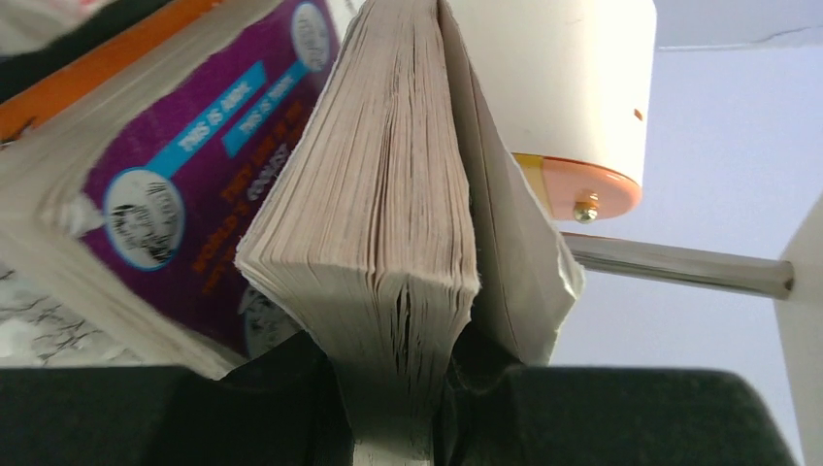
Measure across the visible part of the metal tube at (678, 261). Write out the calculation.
Real size ≈ 2.3 cm
Edge pixels: (675, 282), (680, 248)
Size in pixels = sqrt((680 - 675)^2 + (282 - 248)^2) = 34 px
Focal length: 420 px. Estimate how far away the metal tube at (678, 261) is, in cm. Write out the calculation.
Distance = focal length * real size / size in pixels = 420 * 2.3 / 34 = 28.4 cm
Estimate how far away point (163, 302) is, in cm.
9.8
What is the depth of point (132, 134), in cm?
9.0
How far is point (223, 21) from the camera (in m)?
0.12
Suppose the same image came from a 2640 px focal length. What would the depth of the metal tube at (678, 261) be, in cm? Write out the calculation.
Distance = focal length * real size / size in pixels = 2640 * 2.3 / 34 = 178.6 cm
